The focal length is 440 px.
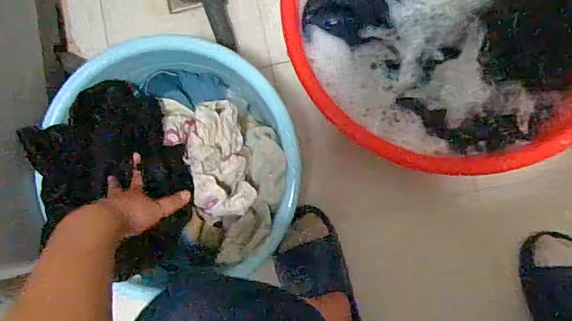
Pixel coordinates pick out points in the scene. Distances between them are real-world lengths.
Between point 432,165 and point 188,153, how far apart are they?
34.2 cm

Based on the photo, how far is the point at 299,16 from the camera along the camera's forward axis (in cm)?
65.2

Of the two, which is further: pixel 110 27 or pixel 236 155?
pixel 110 27

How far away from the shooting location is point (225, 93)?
0.695m

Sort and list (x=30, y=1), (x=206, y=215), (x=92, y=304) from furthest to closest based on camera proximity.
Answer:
(x=30, y=1) > (x=206, y=215) > (x=92, y=304)

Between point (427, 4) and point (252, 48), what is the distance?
318 mm

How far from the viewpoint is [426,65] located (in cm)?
63.9

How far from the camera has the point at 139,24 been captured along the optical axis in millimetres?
829

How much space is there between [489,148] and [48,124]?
619mm

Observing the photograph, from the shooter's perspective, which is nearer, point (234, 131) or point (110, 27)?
point (234, 131)

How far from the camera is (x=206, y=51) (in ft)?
2.102

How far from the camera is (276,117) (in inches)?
24.12

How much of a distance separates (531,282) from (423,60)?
398 mm

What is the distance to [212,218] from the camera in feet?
1.980

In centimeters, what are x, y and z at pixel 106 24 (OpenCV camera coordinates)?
(-33.8, -25.7, 82.4)

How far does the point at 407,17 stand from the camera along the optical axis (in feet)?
2.114

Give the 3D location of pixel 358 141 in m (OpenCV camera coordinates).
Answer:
(0.106, -0.027, 0.638)

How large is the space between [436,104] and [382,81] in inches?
3.40

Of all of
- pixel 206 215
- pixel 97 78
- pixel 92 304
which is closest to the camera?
pixel 92 304

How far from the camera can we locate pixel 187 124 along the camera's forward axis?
0.623m

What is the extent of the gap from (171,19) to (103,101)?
0.274m

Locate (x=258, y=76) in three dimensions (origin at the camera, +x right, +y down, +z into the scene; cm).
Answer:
(-3.9, -11.9, 61.7)
